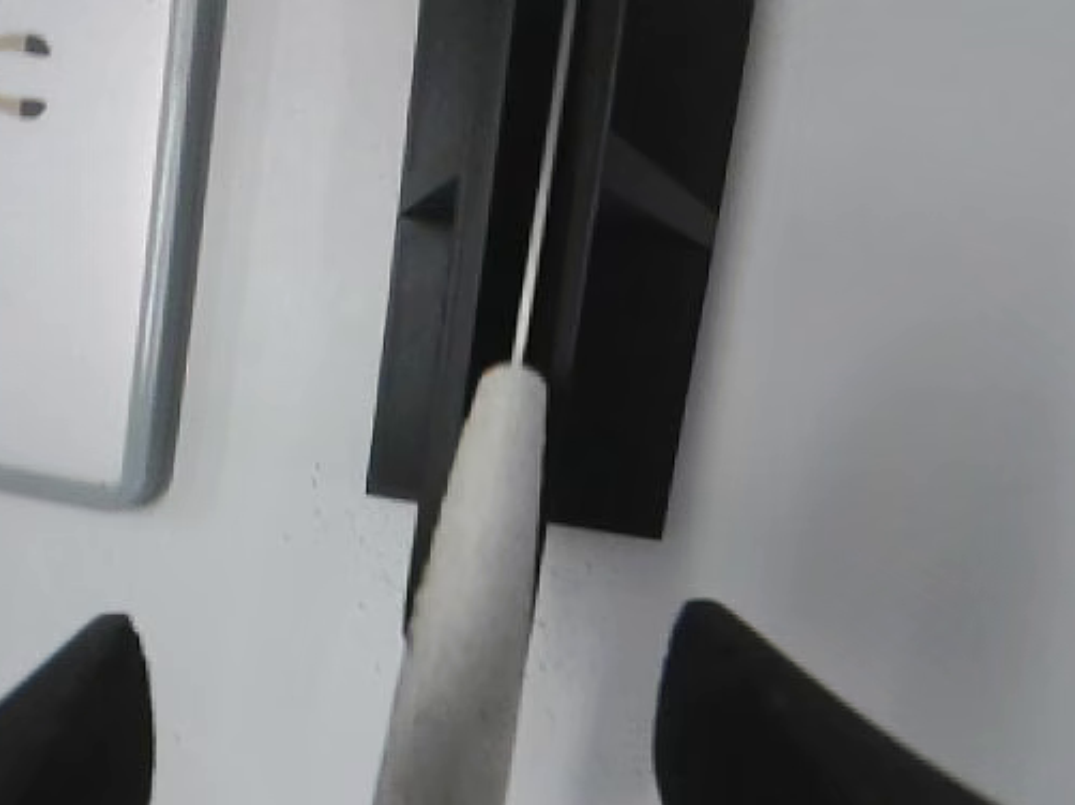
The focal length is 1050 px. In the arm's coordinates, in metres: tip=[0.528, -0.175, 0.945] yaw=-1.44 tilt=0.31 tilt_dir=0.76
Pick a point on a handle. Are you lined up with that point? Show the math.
Handle: at (467, 686)
Where the gripper would land: (423, 658)
Gap right in the picture ≈ 0.006 m
Gap up in the picture ≈ -0.003 m
Picture right, in the arm's axes = (cos(yaw), sin(yaw)) = (cos(-1.44), sin(-1.44)) = (0.130, -0.991)
Picture up, in the arm's axes = (-sin(yaw), cos(yaw)) = (0.991, 0.130)
Move = gap right × picture right + gap up × picture up = 0.006 × (0.130, -0.991) + (-0.003) × (0.991, 0.130) = (-0.002, -0.006) m
Goal = tip + move = (0.528, -0.175) + (-0.002, -0.006) = (0.526, -0.181) m
Distance to move = √((-0.002)² + (-0.006)²) = 0.006 m
Lined up (within 0.02 m)? 0.006 < 0.02, so yes
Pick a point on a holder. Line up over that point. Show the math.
Holder: at (639, 257)
Where the gripper would land: (423, 658)
Gap right in the picture ≈ 0.031 m
Gap up in the picture ≈ 0.053 m
Picture right, in the arm's axes = (cos(yaw), sin(yaw)) = (cos(-1.44), sin(-1.44)) = (0.130, -0.991)
Picture up, in the arm's axes = (-sin(yaw), cos(yaw)) = (0.991, 0.130)
Move = gap right × picture right + gap up × picture up = 0.031 × (0.130, -0.991) + 0.053 × (0.991, 0.130) = (0.057, -0.024) m
Goal = tip + move = (0.528, -0.175) + (0.057, -0.024) = (0.585, -0.199) m
Distance to move = √(0.057² + (-0.024)²) = 0.062 m
Lined up to begin with (within 0.02 m)? 0.062 ≥ 0.02, so no
